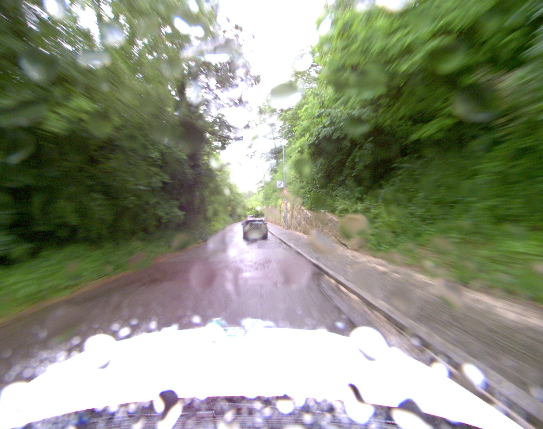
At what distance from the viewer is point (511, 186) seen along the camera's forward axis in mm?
6619

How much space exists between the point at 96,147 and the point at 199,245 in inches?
292

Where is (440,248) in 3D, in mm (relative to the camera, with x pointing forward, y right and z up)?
(7551, 3845, -790)

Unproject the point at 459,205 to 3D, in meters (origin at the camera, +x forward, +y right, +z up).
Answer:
(7.69, 4.31, 0.21)

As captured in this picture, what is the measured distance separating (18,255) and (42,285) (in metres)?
2.35

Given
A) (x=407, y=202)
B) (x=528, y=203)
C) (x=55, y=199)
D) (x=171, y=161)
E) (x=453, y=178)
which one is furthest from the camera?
(x=171, y=161)

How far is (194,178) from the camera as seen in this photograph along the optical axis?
50.0ft

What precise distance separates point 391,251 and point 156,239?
29.8 ft

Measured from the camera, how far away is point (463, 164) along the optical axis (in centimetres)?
864

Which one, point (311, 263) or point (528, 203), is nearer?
point (528, 203)

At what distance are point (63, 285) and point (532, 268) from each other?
28.0ft

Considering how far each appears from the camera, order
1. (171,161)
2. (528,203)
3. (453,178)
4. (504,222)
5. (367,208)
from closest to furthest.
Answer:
(528,203) < (504,222) < (453,178) < (367,208) < (171,161)

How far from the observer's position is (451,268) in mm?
5858

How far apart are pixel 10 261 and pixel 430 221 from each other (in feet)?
34.9

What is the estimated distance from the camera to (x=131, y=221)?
10.9 metres

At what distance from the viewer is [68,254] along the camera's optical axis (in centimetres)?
659

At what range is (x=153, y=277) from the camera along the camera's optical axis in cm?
727

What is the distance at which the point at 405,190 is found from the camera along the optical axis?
35.8 ft

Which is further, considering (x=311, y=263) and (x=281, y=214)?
(x=281, y=214)

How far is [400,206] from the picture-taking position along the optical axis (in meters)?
10.6

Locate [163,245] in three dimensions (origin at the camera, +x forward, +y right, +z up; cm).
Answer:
(1241, -479, -135)

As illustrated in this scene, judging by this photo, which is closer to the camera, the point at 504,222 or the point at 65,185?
the point at 65,185

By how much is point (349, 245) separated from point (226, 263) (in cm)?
430
